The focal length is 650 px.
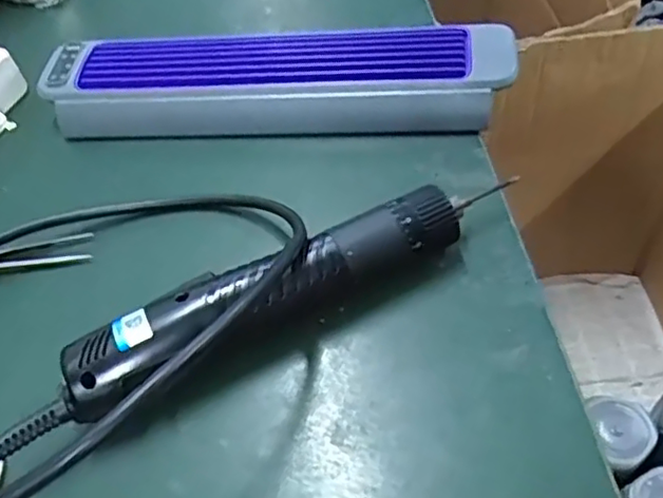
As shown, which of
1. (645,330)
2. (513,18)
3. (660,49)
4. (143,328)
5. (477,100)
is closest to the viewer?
(143,328)

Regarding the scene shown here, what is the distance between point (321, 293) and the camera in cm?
30.8

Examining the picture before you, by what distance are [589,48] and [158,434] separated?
27.63 inches

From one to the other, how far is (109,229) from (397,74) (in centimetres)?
19.1

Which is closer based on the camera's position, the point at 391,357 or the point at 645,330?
the point at 391,357

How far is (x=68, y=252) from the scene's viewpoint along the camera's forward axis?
363mm

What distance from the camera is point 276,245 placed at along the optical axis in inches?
14.02

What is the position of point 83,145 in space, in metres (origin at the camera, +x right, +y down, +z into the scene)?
(-0.160, -0.067, 0.418)

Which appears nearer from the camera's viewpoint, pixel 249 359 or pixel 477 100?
pixel 249 359

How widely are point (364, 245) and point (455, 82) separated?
134 mm

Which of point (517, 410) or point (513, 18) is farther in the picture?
point (513, 18)

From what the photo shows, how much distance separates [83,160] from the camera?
0.412m

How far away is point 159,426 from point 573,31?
2.255ft

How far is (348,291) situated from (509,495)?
0.114 metres

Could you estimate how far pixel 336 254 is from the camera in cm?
30.5

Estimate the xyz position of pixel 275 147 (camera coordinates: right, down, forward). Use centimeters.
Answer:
(-3.5, -6.4, 40.4)

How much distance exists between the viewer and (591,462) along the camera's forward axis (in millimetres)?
269

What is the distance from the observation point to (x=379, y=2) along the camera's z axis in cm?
51.7

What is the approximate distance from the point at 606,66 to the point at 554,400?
649mm

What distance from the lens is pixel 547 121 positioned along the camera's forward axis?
0.894m

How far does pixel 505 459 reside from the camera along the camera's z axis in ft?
0.925

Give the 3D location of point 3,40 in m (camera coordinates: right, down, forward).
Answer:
(-0.283, -0.180, 0.558)

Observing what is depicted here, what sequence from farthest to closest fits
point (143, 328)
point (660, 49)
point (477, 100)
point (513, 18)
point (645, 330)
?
point (513, 18), point (645, 330), point (660, 49), point (477, 100), point (143, 328)
